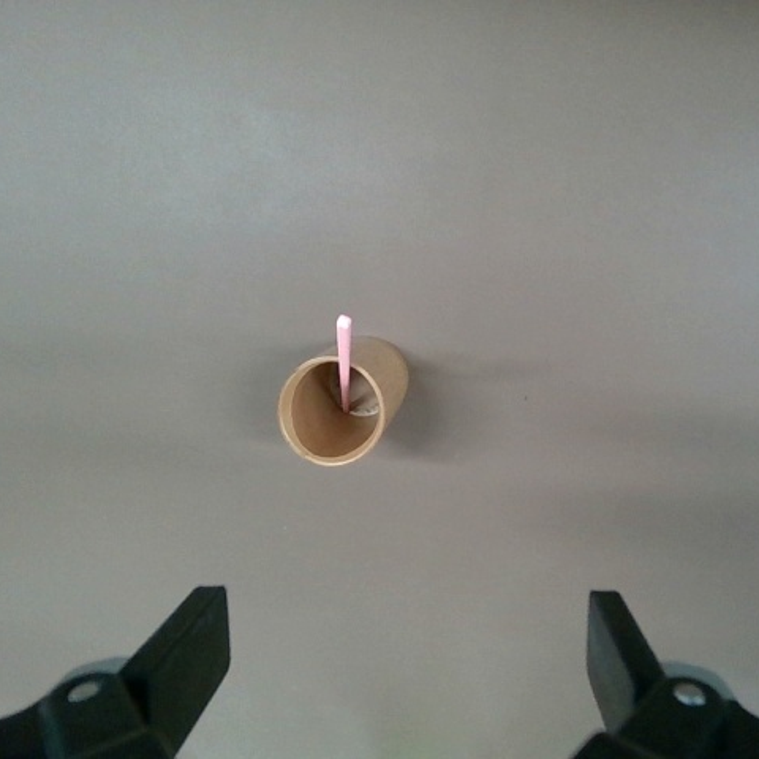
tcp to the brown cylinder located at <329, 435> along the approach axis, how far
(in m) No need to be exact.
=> It's 0.33 meters.
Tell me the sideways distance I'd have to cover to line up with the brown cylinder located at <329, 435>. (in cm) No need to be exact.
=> Just about 9 centimeters left.
